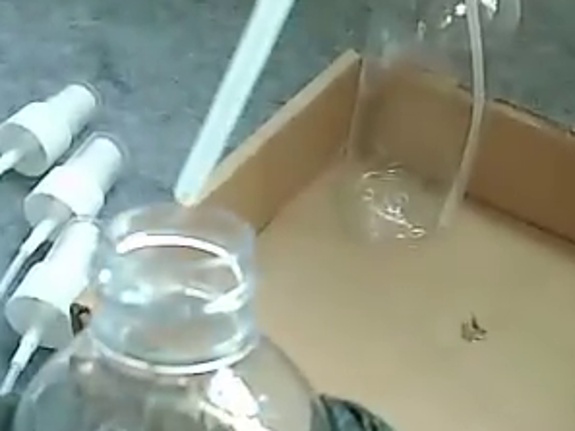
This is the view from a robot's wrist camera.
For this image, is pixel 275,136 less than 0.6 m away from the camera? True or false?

True.

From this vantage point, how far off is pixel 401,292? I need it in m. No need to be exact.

~0.29 m.

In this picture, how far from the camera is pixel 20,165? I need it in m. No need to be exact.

~0.30 m.

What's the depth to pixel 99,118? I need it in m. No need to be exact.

~0.34 m.

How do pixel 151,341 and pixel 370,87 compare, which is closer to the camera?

Pixel 151,341.

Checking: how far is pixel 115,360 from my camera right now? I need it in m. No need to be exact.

~0.10 m.

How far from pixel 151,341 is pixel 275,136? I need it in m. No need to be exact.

~0.19 m.

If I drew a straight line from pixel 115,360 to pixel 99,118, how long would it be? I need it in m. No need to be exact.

~0.25 m.

